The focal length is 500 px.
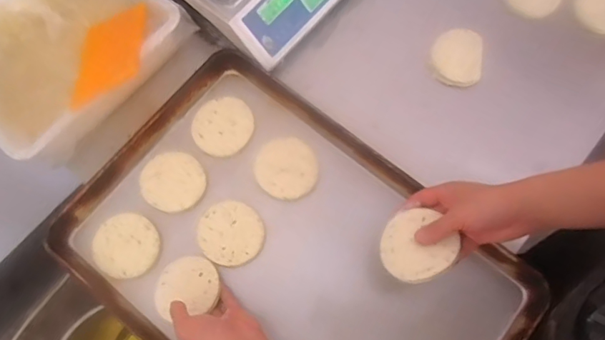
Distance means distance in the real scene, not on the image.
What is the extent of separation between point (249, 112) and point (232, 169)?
0.092 m

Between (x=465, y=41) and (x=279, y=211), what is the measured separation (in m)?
0.402

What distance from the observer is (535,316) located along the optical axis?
26.27 inches

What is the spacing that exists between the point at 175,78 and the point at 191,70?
0.032 m

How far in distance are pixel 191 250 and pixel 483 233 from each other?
0.401m

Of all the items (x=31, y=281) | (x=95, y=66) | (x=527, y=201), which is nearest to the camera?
(x=527, y=201)

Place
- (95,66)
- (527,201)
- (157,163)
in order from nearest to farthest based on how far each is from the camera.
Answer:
(527,201) → (95,66) → (157,163)

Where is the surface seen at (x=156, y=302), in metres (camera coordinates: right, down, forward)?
(-0.204, 0.186, 0.703)

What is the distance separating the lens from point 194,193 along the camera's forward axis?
74.8cm

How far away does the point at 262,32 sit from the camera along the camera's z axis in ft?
2.547

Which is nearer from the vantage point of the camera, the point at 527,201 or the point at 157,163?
the point at 527,201

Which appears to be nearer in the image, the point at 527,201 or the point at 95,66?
the point at 527,201

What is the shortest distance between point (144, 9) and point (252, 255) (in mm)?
404

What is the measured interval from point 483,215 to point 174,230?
0.438 m

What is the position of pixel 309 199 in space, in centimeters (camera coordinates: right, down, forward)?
(1.0, 4.5, 75.8)

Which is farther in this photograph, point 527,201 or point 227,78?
point 227,78

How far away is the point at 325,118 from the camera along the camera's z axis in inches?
29.81

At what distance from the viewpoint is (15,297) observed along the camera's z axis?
1437 millimetres

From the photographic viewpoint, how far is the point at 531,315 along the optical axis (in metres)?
0.670

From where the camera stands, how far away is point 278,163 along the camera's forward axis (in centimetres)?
75.8

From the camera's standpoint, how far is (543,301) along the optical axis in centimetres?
66.9

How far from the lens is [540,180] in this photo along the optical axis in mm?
533

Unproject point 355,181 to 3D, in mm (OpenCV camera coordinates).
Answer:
(81, 17, 764)
